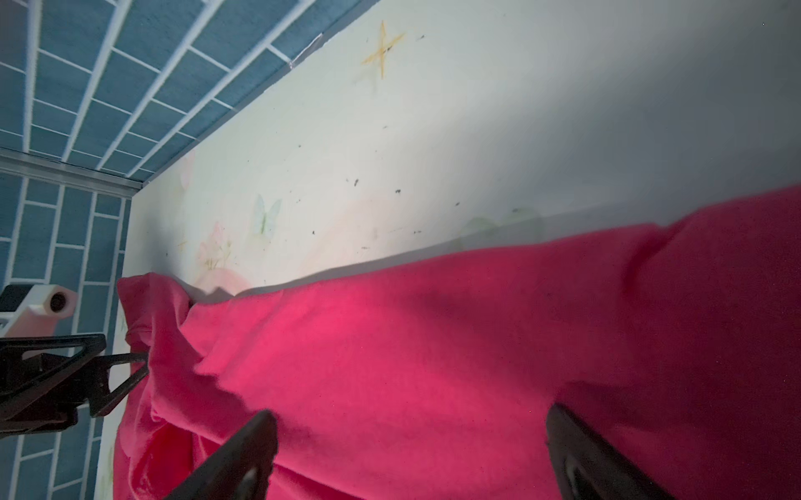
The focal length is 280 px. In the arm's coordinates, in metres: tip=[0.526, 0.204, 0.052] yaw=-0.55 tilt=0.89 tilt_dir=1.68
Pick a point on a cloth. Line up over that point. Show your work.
Cloth: pixel (410, 368)
Going straight down, the gripper lands at: (439, 403)
Error right in the image ≈ -0.014 m
Error up in the image ≈ 0.011 m
Image right, in the arm's axes = (cos(yaw), sin(yaw)) = (cos(-0.55), sin(-0.55)) = (0.853, -0.523)
Image up, in the arm's axes = (-sin(yaw), cos(yaw)) = (0.523, 0.853)
Move = error right × image right + error up × image up = -0.014 × (0.853, -0.523) + 0.011 × (0.523, 0.853) = (-0.006, 0.017) m
Target = tip + move = (0.526, 0.204) + (-0.006, 0.017) = (0.520, 0.221) m
Distance to move = √((-0.006)² + 0.017²) = 0.018 m
Lined up before the move (within 0.02 m)? 0.018 < 0.02, so yes
